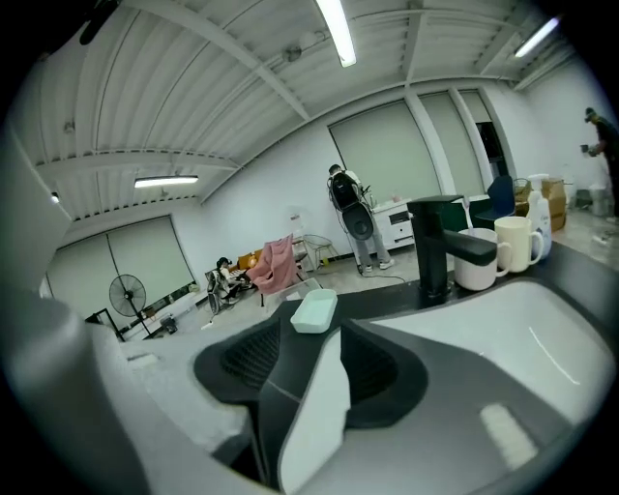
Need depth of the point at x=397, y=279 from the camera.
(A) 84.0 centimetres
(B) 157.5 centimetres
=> B
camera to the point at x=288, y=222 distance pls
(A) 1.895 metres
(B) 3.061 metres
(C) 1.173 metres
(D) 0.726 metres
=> B
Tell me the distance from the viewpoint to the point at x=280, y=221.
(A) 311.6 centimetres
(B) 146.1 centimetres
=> A
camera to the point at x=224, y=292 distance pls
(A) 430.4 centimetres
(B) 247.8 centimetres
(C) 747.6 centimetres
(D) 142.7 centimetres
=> B
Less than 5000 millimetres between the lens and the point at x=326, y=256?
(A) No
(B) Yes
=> B
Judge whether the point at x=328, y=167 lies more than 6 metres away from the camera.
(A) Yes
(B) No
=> B
